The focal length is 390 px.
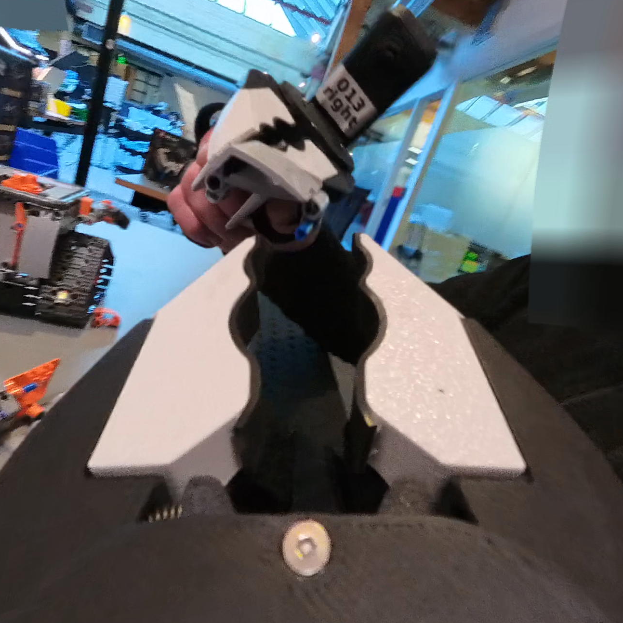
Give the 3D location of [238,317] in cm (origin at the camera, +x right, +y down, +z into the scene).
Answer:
(-1.8, 0.1, 9.6)

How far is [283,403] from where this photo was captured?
34.8cm

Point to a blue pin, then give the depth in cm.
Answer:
(301, 231), 14.9 cm

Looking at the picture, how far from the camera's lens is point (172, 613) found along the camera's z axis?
0.047 metres

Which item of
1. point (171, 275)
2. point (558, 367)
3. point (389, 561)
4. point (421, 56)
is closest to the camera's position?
point (389, 561)

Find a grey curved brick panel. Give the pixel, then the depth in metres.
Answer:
[268, 174], 0.157 metres

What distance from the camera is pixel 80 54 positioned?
9.558 feet

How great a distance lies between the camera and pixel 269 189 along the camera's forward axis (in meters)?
0.168

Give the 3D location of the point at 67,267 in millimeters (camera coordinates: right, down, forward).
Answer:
(-230, -44, 360)

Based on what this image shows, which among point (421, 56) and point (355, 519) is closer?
point (355, 519)

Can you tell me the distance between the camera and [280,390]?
36.6cm

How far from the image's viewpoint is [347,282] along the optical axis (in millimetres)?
385

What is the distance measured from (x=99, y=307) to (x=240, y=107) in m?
0.338

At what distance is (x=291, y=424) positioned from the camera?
32.5 centimetres

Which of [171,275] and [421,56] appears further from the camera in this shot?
[171,275]

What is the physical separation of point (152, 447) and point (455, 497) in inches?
1.95

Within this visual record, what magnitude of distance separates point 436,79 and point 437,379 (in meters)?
5.157

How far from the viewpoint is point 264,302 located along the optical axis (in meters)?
0.542
